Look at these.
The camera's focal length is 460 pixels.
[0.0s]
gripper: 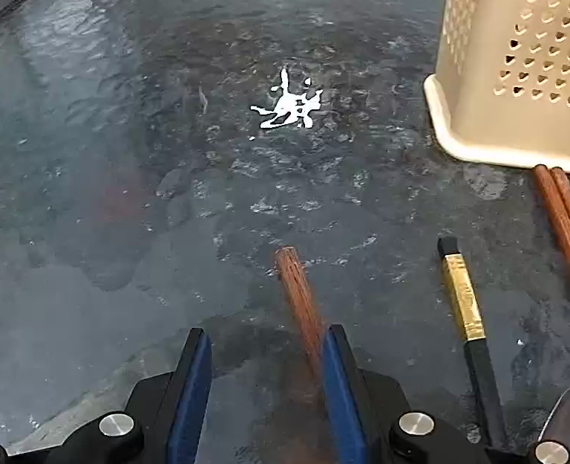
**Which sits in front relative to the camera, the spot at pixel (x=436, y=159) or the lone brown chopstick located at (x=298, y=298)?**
the lone brown chopstick located at (x=298, y=298)

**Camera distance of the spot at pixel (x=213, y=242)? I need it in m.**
0.164 m

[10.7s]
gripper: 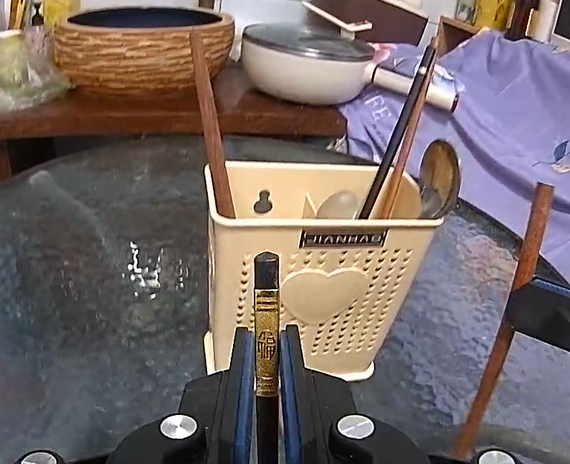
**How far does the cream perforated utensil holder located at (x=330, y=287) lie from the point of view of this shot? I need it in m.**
0.280 m

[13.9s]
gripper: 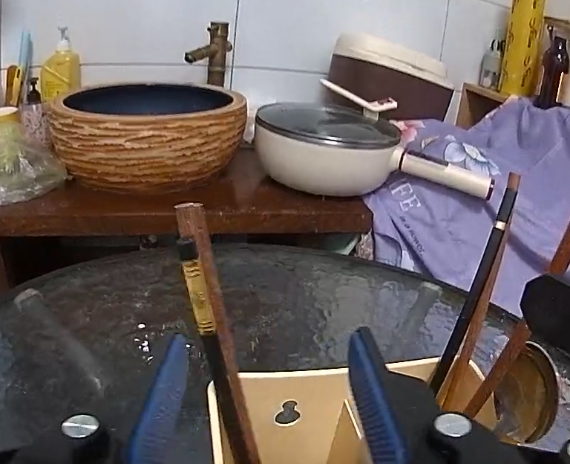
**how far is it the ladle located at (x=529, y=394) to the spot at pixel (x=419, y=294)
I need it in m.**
0.416 m

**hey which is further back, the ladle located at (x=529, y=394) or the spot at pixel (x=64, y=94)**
the spot at pixel (x=64, y=94)

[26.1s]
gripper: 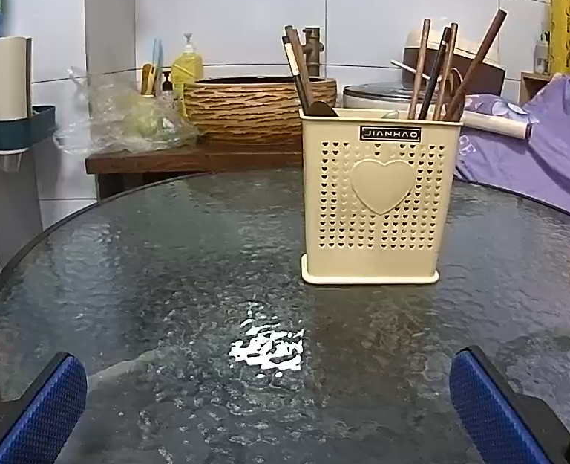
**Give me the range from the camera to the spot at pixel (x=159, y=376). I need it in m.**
0.299 m

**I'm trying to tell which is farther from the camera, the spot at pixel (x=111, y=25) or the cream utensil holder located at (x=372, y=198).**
the spot at pixel (x=111, y=25)

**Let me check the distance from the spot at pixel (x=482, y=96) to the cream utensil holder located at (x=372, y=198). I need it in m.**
0.867 m

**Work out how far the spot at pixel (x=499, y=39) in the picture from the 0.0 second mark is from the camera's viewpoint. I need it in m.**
0.139 m

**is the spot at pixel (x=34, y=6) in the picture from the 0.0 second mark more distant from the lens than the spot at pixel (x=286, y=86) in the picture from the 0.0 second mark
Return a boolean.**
true

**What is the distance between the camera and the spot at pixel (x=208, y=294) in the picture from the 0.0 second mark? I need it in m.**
0.152 m

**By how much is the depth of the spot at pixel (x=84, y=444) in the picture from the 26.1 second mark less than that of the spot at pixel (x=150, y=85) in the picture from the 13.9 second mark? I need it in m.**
0.728 m

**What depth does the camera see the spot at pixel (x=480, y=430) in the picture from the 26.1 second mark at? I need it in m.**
0.093 m

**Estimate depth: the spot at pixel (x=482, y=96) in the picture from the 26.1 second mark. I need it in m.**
1.066 m

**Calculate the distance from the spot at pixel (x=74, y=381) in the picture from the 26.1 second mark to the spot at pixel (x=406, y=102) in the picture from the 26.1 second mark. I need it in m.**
0.944 m

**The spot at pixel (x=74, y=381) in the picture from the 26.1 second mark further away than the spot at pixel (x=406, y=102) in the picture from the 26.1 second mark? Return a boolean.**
false

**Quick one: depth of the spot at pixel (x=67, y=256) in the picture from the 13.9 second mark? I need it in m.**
0.792 m

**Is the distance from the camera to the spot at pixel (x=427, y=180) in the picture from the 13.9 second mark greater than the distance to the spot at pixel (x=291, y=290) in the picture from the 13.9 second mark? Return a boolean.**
true

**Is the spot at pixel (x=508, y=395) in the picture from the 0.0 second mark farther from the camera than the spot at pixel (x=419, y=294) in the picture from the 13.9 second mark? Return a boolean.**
false

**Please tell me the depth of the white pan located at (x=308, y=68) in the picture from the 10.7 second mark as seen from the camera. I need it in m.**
0.810 m

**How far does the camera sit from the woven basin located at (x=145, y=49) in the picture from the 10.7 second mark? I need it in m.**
0.723 m

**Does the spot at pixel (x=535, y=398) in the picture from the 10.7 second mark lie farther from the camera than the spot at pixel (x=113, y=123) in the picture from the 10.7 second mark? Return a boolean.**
false

